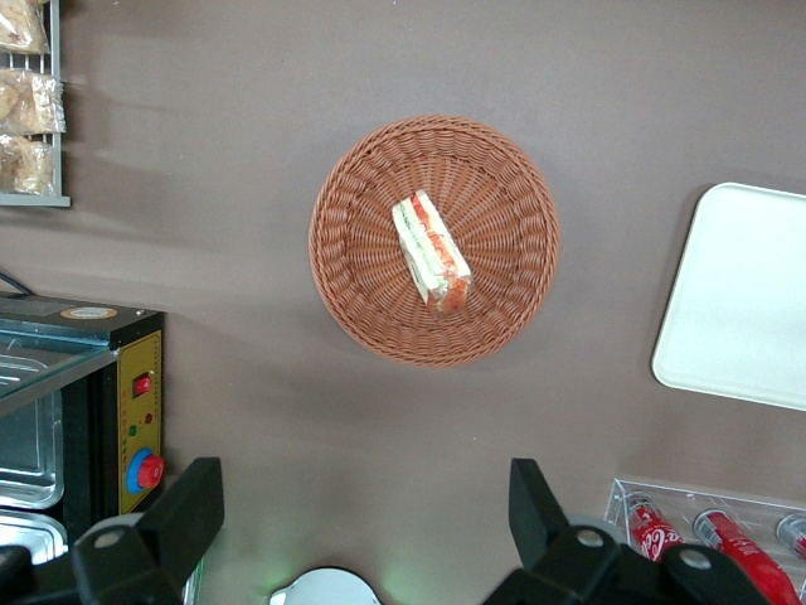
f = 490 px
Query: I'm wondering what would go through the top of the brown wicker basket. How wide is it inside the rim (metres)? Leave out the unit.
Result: 0.277
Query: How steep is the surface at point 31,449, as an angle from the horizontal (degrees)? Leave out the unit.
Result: 2
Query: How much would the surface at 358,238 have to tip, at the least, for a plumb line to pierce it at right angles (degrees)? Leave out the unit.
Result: 3
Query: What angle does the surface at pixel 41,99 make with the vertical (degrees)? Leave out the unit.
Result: 70
